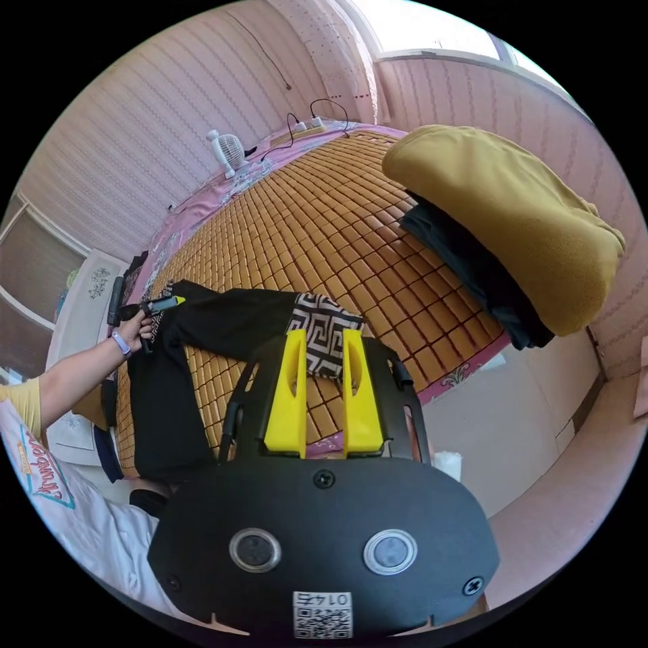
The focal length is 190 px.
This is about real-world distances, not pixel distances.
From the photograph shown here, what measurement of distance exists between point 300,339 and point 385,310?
0.135 metres

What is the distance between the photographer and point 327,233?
11.21 inches

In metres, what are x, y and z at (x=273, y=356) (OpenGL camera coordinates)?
(-0.027, -0.012, -0.093)

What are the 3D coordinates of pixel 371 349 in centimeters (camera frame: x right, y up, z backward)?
(2.4, -1.0, -9.6)

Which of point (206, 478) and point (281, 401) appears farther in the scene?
point (281, 401)

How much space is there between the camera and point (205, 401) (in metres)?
0.253

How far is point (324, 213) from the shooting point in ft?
1.014

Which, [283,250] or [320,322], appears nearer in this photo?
[320,322]

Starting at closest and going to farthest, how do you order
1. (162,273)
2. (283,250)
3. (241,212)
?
(283,250), (241,212), (162,273)

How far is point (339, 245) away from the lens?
26.7 cm

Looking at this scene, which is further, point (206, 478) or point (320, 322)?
point (320, 322)

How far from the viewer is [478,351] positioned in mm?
158

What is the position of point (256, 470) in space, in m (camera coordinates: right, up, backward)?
(-0.020, -0.041, -0.045)

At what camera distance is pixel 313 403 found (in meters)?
0.200

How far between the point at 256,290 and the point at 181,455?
32.5 centimetres

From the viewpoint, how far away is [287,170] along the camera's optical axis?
1.553 feet

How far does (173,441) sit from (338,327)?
1.209 ft

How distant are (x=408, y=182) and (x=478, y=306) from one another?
16.5 centimetres

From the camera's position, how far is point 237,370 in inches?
9.88

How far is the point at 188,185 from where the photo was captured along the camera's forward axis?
3.302ft

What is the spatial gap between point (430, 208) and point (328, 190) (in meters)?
0.249

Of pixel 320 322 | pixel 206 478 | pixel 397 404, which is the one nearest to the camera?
pixel 206 478

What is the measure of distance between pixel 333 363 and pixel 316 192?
0.370 m
